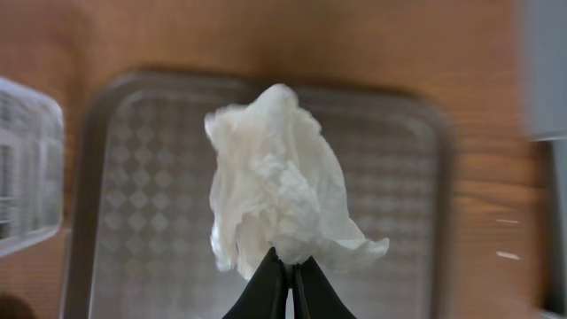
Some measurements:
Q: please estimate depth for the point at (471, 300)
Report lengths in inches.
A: 9.8
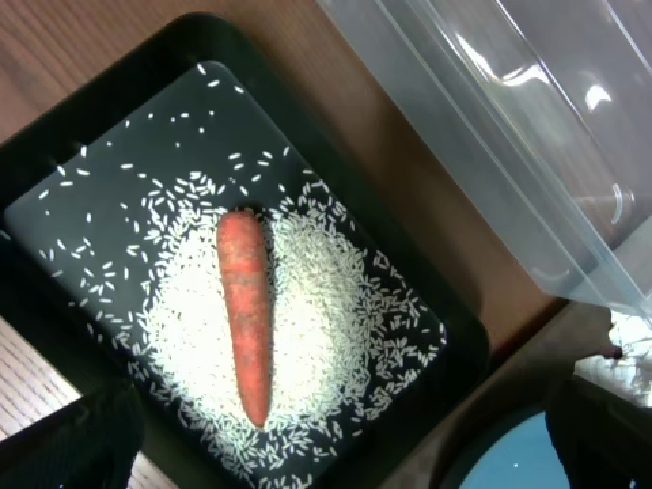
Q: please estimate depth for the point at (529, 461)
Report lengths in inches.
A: 12.5
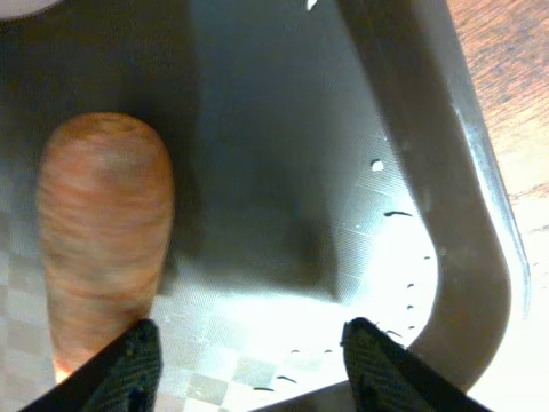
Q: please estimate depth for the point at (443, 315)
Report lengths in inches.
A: 4.2
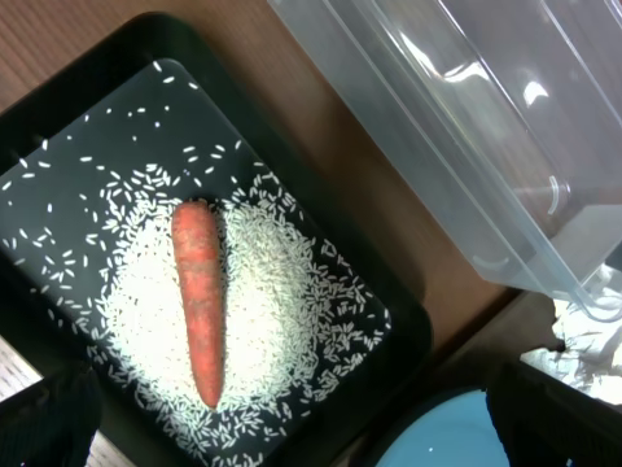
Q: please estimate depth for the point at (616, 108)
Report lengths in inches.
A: 11.2
